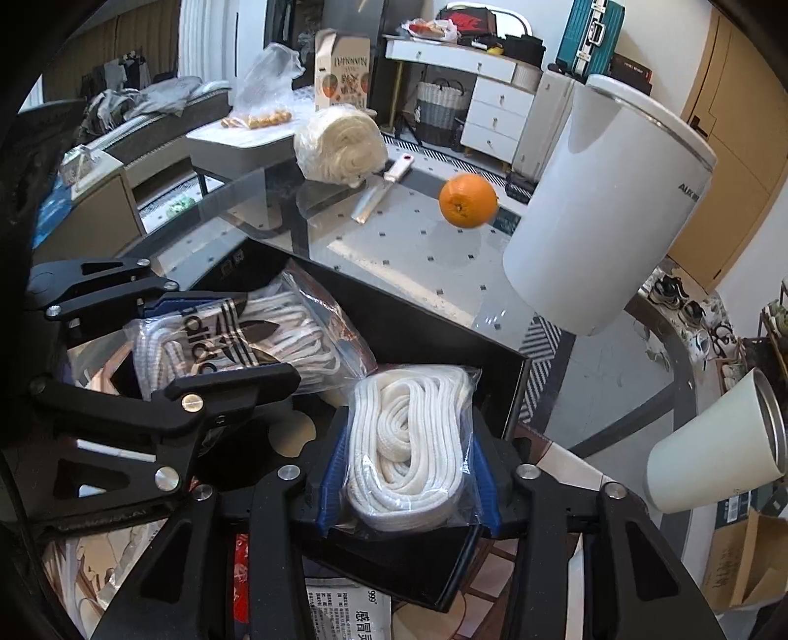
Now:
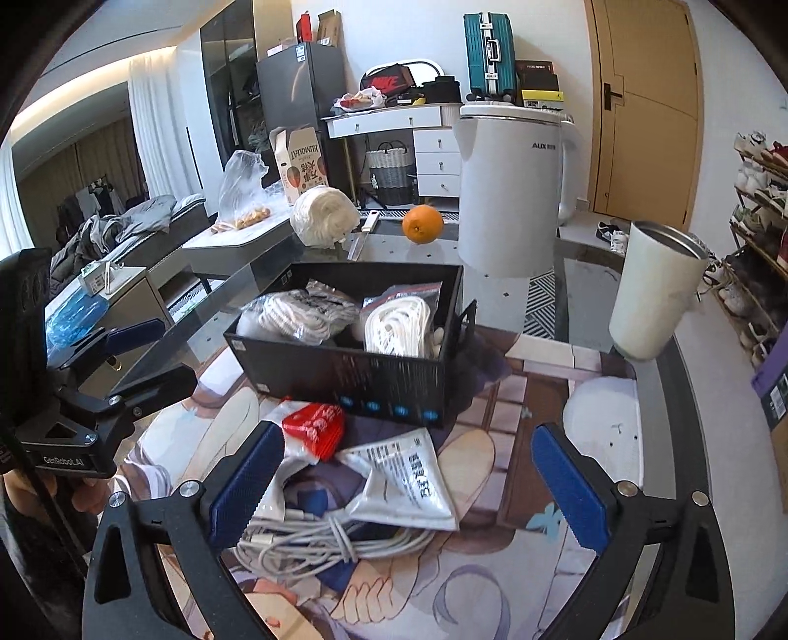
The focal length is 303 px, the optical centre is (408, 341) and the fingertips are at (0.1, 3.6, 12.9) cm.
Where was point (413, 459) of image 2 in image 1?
[361, 618]
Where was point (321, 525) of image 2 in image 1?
out of view
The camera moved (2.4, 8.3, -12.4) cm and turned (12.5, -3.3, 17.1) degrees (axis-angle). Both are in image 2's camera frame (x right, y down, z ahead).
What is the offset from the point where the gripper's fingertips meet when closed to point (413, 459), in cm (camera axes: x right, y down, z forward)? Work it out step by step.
In image 1: (361, 618)
Lens distortion: too large to triangulate
Estimated depth ~ 19.5 cm
Right of the camera ~ 0.3 cm
Down from the camera ~ 8.1 cm
From the fingertips = (right, down, depth) - fingertips = (0.3, 8.1, 19.5) - (0.1, 3.6, 12.9) = (0.2, 4.5, 6.6) cm
Between the fingers? no
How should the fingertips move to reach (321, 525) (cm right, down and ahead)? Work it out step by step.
In image 1: out of view, so can't triangulate
Estimated depth ~ 14.9 cm
Right of the camera ~ -5.1 cm
Down from the camera ~ 10.8 cm
From the fingertips = (right, down, depth) - fingertips = (-5.1, 10.8, 14.9) - (0.1, 3.6, 12.9) = (-5.2, 7.2, 2.0) cm
Between the fingers? no
